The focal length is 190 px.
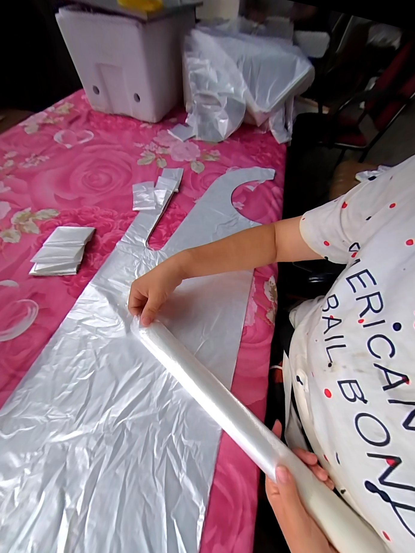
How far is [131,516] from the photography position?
0.223 meters

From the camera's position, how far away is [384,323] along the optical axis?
7.02 inches

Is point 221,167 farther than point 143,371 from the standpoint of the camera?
Yes

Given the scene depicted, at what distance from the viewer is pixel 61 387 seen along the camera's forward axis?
0.930ft

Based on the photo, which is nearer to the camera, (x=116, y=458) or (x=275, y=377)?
(x=116, y=458)

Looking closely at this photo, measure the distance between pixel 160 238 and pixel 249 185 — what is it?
318 millimetres

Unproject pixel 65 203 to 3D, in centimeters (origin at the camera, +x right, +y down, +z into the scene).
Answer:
(-35.9, -18.3, 47.4)

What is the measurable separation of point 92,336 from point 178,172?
48.1 centimetres

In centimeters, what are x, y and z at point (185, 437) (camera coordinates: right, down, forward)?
(-3.1, 22.6, 26.3)

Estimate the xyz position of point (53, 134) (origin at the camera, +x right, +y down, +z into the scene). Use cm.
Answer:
(-50.7, -46.8, 61.9)

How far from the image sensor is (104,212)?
1.532ft

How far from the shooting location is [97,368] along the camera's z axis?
29.9 cm

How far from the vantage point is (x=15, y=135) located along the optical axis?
60.1 cm

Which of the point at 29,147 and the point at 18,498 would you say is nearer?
the point at 18,498

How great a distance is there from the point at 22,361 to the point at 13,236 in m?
0.288

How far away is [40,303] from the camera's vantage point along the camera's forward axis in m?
0.345

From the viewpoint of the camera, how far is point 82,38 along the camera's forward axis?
0.548 metres

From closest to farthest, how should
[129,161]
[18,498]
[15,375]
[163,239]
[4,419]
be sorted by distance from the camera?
1. [18,498]
2. [4,419]
3. [15,375]
4. [163,239]
5. [129,161]

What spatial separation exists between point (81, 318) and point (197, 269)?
0.737ft

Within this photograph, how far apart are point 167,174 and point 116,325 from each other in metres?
0.444

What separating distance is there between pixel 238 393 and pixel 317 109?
7.606ft

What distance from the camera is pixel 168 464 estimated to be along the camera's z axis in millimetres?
250

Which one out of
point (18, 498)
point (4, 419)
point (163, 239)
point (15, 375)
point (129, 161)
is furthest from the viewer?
point (129, 161)
